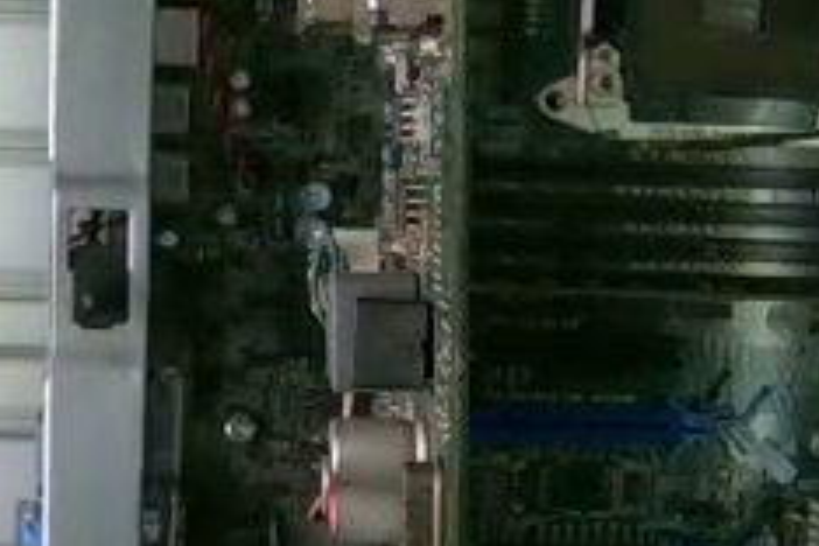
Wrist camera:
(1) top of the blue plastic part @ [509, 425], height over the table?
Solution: 0.7 inches.
